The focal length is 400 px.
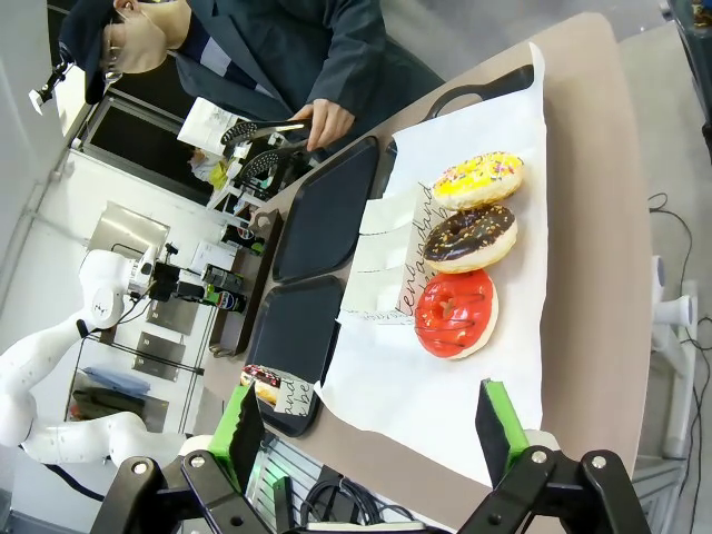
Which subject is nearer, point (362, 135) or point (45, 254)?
point (362, 135)

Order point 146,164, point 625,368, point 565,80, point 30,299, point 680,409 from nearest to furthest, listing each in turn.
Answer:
1. point 625,368
2. point 565,80
3. point 680,409
4. point 30,299
5. point 146,164

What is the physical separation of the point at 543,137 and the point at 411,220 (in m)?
0.174

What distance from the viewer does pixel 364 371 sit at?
0.461 metres

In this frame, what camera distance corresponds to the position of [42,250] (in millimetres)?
3222

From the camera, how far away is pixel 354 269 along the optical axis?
506mm

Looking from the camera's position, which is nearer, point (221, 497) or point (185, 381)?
point (221, 497)

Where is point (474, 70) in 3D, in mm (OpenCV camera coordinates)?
(175, -305, 530)

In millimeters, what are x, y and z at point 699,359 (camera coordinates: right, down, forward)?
(956, 237, 811)

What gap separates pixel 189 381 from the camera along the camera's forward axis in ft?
13.572

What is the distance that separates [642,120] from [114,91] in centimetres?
459.7

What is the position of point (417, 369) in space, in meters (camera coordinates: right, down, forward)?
(0.062, 0.097, 0.400)

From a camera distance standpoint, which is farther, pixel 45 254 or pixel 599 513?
pixel 45 254

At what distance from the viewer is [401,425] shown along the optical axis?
378 mm

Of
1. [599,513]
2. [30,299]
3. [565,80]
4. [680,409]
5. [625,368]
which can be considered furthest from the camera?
[30,299]

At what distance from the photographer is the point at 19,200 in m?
2.741

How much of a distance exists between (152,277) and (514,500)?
908mm

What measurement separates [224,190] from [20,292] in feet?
8.001

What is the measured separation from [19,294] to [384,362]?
4336 millimetres

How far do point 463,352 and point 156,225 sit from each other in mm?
4293

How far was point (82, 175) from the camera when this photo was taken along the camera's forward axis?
3.460 m

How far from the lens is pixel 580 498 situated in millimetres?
80

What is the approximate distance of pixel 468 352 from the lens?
1.131 feet
